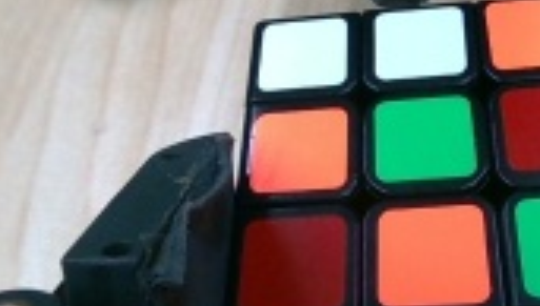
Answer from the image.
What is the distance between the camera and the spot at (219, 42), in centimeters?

Approximately 20.2 centimeters.

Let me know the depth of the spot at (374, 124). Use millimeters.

Approximately 93 millimeters.

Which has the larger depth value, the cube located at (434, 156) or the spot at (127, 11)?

The spot at (127, 11).

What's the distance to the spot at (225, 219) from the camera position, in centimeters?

Approximately 8.8 centimeters.

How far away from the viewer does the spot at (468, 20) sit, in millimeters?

Approximately 99 millimeters.

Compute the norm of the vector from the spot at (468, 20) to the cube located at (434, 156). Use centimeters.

Approximately 2.4 centimeters.

